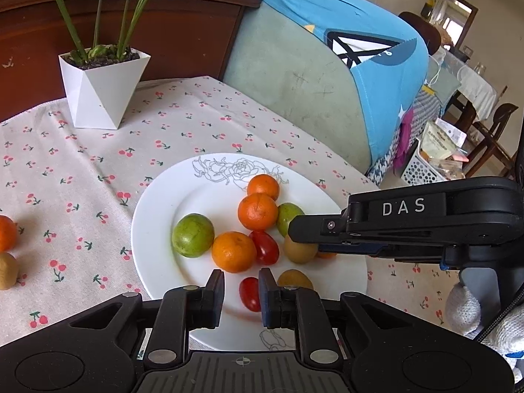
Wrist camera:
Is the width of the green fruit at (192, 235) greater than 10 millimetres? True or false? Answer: true
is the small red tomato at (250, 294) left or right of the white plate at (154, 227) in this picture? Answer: right
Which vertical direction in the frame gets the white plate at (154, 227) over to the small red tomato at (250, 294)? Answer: down
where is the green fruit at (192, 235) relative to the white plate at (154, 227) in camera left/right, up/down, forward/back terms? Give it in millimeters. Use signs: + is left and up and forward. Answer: -32, -4, -15
